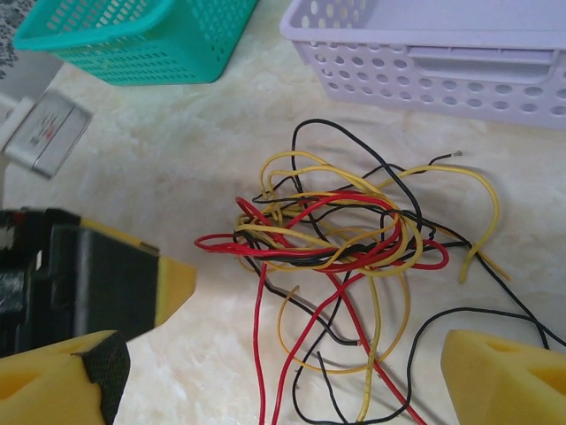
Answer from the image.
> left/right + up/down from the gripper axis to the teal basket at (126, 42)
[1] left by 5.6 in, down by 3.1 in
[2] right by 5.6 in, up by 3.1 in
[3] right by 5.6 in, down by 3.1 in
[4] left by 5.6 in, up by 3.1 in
[4] left by 5.6 in, up by 3.1 in
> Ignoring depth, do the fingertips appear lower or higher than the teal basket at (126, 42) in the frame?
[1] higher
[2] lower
[2] lower
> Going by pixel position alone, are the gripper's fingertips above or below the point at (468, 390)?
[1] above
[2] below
[1] above
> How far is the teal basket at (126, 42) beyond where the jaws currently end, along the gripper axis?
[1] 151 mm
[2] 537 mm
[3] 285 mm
[3] 285 mm
